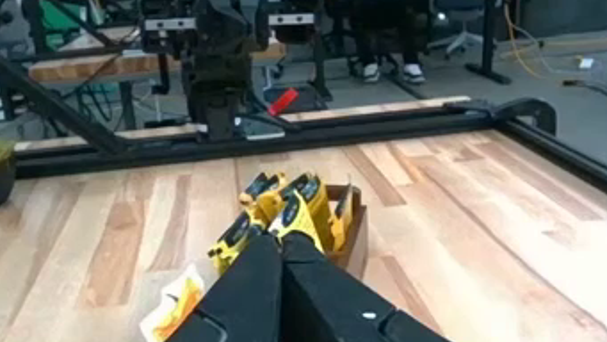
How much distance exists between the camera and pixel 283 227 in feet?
1.23

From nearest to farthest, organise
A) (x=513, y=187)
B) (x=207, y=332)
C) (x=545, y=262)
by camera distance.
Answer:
(x=207, y=332) < (x=545, y=262) < (x=513, y=187)

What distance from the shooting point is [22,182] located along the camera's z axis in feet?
2.33

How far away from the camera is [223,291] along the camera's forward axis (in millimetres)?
80

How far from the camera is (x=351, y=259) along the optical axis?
414 mm

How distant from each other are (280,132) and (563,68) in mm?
4746

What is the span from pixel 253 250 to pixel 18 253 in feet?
1.67

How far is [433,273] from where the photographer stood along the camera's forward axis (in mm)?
469

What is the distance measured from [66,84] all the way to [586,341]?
1.62 meters

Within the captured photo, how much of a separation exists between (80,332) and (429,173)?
0.42 meters

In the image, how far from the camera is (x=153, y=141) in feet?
2.59

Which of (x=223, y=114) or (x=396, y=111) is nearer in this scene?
(x=223, y=114)

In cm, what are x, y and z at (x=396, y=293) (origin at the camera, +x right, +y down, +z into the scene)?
(6.8, 9.1, 44.6)

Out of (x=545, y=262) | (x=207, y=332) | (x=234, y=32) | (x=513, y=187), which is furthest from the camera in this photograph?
(x=513, y=187)

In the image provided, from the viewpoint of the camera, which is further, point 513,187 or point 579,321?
point 513,187

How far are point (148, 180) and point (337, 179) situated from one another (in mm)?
229

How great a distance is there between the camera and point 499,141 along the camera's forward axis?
0.76 meters

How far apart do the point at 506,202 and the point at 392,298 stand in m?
0.21

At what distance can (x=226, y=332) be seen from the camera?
0.224 ft

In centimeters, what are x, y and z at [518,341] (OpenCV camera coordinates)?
(13.6, 10.8, 38.8)

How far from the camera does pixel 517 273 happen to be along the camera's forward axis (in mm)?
464

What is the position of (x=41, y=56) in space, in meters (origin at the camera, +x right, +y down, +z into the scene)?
(-0.853, -0.376, 1.794)

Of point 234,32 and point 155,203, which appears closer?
point 234,32
